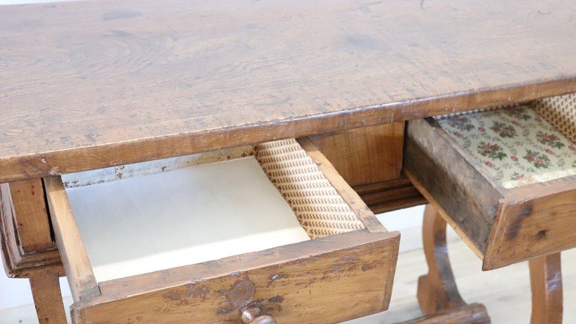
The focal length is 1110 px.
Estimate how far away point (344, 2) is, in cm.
184.6
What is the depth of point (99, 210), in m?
1.638
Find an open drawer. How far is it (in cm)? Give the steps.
Location: (214, 254)
Opposite edges: (66, 272), (396, 233)
Span in the image = √((396 - 66)² + (272 - 233)²) = 332 px
Real span ≈ 45.0 cm
Distance = focal length · real span / span in the image = 1110 · 45.0 / 332 = 150.5 cm
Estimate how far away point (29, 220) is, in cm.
155.3
